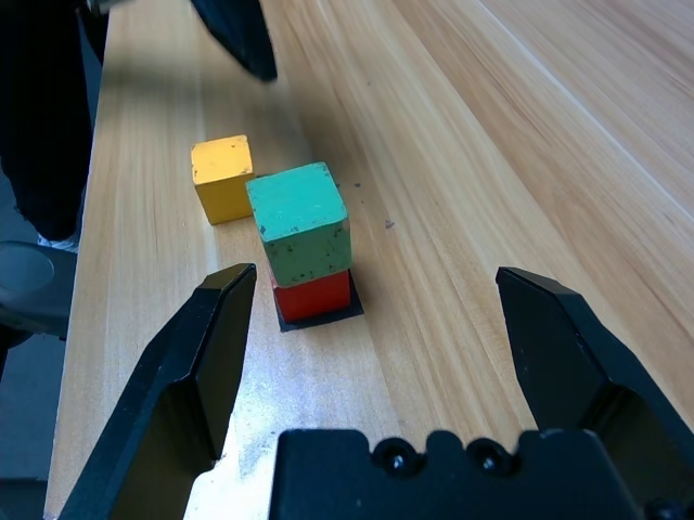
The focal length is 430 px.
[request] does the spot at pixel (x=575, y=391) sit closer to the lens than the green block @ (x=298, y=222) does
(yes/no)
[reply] Yes.
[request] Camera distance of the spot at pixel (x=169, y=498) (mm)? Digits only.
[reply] 78
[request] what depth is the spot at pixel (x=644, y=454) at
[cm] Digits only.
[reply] 7.4
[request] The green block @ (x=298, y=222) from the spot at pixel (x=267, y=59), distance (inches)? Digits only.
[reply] 4.0
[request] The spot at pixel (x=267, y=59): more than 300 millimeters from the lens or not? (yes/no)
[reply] No.
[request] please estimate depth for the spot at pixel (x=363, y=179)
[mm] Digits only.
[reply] 315
